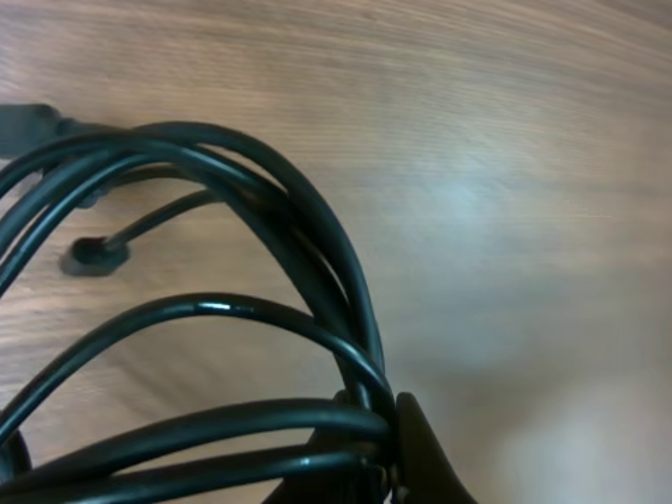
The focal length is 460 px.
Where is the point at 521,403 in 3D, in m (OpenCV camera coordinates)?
(0.121, 0.099, 0.286)

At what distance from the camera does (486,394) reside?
26.8 cm

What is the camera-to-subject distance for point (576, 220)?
0.265 meters

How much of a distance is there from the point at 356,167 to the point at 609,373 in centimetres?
26.9

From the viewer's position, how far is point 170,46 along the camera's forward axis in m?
0.158

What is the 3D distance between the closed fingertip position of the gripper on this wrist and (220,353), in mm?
111

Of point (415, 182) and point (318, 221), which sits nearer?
point (318, 221)

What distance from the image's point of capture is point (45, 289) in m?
0.160

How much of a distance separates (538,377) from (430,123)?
0.609 feet

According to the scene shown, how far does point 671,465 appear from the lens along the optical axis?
41.6cm

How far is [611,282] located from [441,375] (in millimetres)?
147

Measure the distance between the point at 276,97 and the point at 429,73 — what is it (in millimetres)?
72

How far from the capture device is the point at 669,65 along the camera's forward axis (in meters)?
0.269

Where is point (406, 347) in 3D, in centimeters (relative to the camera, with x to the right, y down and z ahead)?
(3.7, 4.9, 23.3)

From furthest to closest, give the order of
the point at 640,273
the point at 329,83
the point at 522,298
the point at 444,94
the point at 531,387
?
the point at 640,273 → the point at 531,387 → the point at 522,298 → the point at 444,94 → the point at 329,83

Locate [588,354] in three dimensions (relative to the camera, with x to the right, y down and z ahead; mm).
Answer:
(179, 73, 305)

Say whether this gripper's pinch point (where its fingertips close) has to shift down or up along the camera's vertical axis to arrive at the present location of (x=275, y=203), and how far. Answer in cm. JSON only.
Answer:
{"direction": "up", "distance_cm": 4.3}

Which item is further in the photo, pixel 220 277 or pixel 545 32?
pixel 545 32

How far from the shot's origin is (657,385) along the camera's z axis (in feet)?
1.190

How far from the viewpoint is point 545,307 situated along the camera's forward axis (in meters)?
0.272

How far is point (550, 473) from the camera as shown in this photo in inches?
12.68

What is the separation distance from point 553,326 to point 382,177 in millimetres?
164

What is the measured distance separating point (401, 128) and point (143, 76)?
10.3 centimetres

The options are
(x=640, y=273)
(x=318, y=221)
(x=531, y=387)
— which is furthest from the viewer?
(x=640, y=273)

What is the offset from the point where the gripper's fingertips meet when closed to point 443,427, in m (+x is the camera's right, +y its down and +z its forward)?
(0.055, 0.068, 0.164)

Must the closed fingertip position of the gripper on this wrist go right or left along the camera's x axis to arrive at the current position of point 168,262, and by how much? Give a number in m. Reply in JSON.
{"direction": "left", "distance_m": 0.069}
